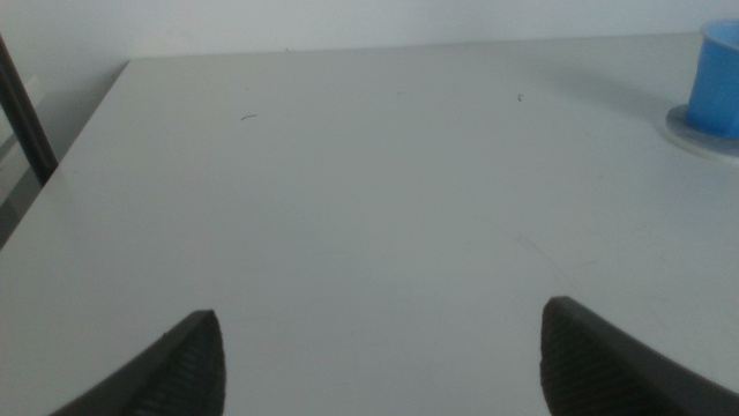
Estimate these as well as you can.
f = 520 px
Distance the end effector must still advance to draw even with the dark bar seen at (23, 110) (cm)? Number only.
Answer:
32.2
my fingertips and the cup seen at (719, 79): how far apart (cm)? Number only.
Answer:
41.5
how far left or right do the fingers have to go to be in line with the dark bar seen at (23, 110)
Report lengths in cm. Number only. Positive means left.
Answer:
28.1
